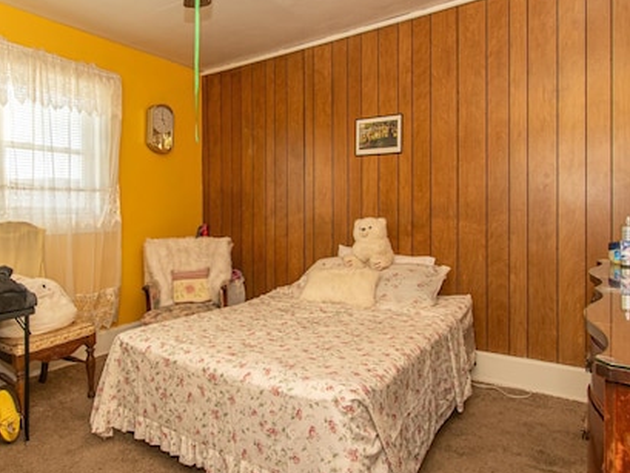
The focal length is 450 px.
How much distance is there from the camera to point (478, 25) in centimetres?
323

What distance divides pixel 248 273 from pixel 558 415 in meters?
2.56

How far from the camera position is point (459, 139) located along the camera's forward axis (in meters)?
3.36

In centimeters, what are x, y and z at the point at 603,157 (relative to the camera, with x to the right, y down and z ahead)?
(166, -47, 295)

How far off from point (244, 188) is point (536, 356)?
2.67m

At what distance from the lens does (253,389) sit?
1773 millimetres

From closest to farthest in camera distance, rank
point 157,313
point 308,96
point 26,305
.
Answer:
point 26,305 → point 157,313 → point 308,96

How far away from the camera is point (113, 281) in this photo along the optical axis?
3.55 m

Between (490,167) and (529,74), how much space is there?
616 millimetres

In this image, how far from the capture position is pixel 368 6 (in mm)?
3261

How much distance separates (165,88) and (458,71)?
8.20 ft

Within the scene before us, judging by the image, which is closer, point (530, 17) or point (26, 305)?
point (26, 305)

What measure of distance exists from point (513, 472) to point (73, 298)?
2.94 metres

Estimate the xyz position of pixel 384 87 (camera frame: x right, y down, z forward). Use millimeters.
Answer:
(512, -1158, 3584)

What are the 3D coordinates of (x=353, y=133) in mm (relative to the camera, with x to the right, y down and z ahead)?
(290, -840, 3736)

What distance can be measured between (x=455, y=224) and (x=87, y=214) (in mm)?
2767

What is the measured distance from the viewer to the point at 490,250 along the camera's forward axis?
3.31 m

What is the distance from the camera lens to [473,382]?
3319 millimetres

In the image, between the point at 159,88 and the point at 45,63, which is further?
the point at 159,88

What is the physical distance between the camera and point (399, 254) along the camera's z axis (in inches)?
141

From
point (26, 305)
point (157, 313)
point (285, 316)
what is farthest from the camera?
point (157, 313)

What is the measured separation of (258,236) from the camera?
4.26 meters

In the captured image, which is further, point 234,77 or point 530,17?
point 234,77
